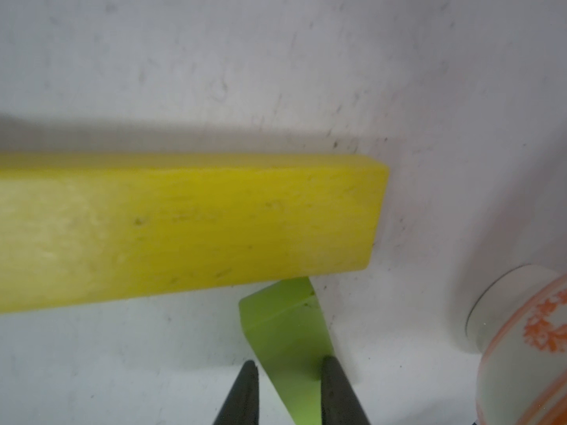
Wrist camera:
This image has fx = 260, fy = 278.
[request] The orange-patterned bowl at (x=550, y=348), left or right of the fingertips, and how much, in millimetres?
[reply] right 85 millimetres
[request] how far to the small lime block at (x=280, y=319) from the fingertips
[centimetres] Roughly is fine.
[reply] 3 centimetres
